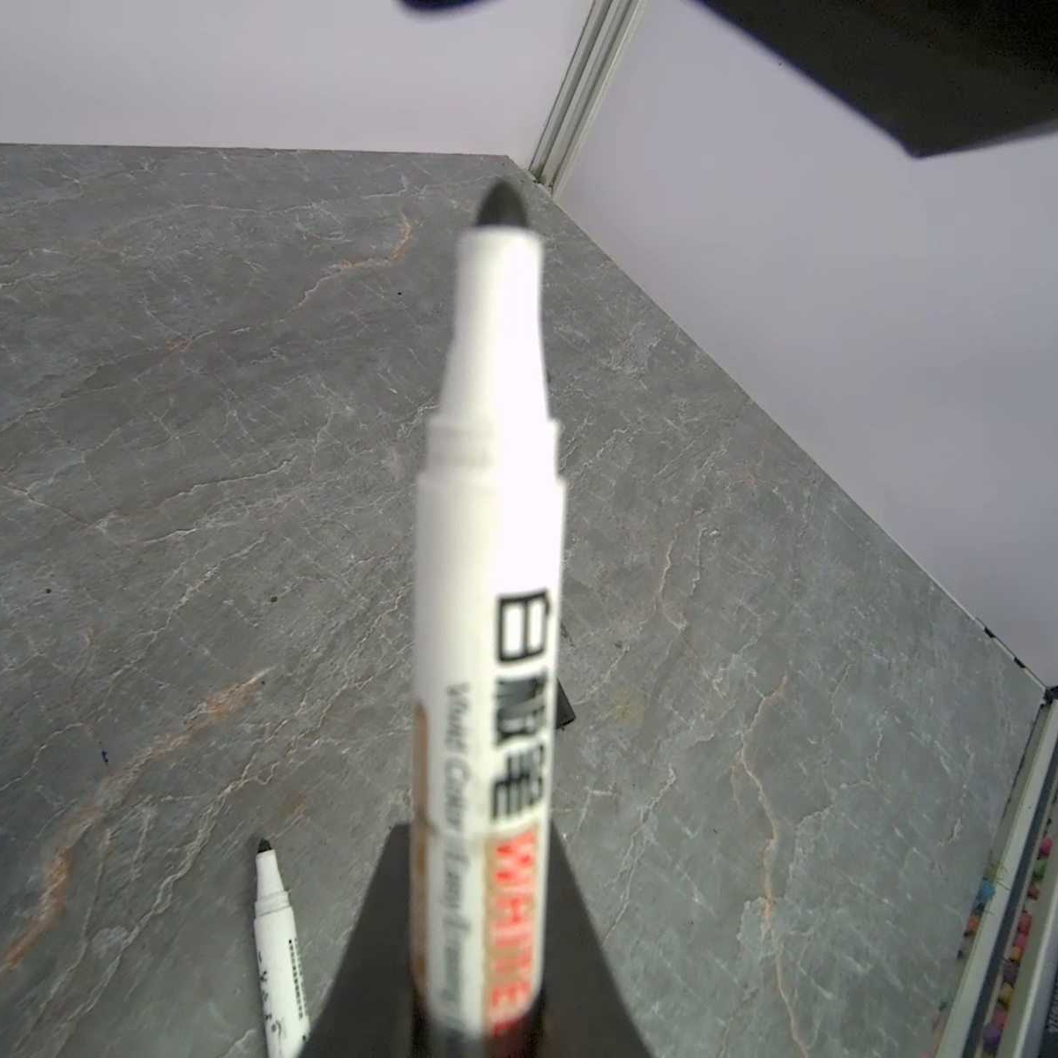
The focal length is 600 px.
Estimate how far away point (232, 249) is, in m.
0.424
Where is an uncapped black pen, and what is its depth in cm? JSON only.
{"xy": [494, 549], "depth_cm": 4.8}
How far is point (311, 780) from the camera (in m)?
0.250
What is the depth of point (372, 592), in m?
0.310
